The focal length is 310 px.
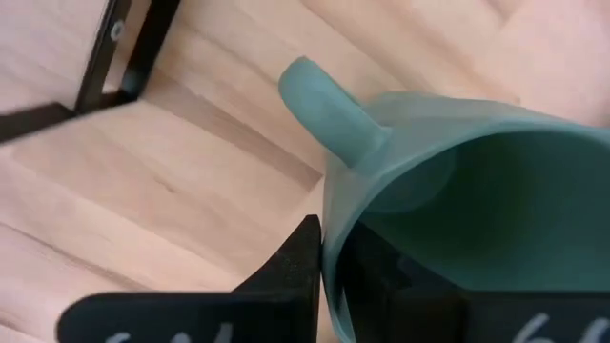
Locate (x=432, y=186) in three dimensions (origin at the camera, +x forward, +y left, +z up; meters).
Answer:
(0.156, -0.066, -0.007)

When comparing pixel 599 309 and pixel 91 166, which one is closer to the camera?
pixel 599 309

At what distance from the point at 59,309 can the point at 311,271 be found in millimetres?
240

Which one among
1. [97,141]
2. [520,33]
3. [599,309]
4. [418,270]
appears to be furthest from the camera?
[97,141]

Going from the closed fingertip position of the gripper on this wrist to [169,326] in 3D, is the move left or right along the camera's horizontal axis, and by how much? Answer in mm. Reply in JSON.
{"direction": "left", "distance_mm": 26}

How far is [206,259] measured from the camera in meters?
0.19

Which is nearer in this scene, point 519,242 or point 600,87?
point 519,242

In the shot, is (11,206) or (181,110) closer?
(181,110)

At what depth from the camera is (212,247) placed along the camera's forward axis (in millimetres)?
190

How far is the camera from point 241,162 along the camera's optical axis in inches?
6.63

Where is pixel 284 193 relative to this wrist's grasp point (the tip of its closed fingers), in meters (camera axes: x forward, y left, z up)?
(0.066, 0.021, 0.006)

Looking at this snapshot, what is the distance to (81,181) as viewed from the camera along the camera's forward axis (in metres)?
0.17

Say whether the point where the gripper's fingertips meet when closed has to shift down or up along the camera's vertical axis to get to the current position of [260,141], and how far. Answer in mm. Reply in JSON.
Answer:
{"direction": "up", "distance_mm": 35}

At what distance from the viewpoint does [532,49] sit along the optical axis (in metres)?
0.14

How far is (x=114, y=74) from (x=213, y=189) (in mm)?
76

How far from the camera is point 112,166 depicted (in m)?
0.17

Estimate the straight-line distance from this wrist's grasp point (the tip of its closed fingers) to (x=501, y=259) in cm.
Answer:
7.1

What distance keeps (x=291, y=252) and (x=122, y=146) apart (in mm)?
137

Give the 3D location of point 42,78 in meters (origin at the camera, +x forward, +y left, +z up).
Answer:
(0.154, 0.133, 0.048)

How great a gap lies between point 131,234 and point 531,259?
20.5 cm

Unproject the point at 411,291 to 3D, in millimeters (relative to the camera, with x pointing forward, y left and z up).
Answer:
(57, -20, -22)

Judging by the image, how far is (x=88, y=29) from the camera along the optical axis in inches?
5.73

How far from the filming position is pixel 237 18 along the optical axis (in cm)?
14.1

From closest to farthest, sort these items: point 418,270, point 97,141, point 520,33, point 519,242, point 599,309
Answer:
1. point 599,309
2. point 418,270
3. point 519,242
4. point 520,33
5. point 97,141

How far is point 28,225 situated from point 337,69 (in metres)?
0.21

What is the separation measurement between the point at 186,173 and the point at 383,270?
0.14 metres

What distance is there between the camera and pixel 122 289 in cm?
20.5
